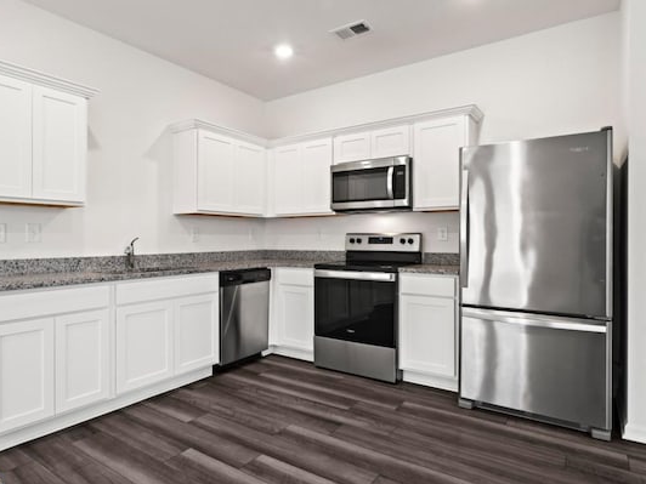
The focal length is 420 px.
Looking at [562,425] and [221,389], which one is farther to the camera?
[221,389]

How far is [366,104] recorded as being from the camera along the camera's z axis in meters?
4.34

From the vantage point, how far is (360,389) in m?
3.26

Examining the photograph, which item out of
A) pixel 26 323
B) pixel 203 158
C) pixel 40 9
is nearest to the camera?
pixel 26 323

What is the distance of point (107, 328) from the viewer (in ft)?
8.89

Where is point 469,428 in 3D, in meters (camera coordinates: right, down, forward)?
(0.91, 1.16, 2.61)

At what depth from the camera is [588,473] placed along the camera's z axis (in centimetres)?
212

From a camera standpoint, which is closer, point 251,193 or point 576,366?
point 576,366

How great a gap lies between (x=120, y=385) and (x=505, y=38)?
159 inches

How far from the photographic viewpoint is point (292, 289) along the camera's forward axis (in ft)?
13.1

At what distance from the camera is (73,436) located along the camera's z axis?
2.46 meters

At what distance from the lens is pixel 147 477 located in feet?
6.70

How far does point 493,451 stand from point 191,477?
5.30 feet

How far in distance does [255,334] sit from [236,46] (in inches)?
102

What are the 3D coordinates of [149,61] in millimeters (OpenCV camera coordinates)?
(-1562, -1633, 3715)

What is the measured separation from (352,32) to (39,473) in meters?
3.55

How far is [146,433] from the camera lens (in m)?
2.49

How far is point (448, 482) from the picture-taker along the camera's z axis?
79.9 inches

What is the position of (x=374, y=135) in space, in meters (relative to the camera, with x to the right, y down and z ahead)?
(0.47, -0.98, 3.81)

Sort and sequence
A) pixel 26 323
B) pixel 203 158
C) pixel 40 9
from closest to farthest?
pixel 26 323 < pixel 40 9 < pixel 203 158

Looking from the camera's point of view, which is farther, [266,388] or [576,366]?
[266,388]

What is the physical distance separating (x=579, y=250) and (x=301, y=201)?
2.55 m

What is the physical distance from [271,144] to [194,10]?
5.48 feet
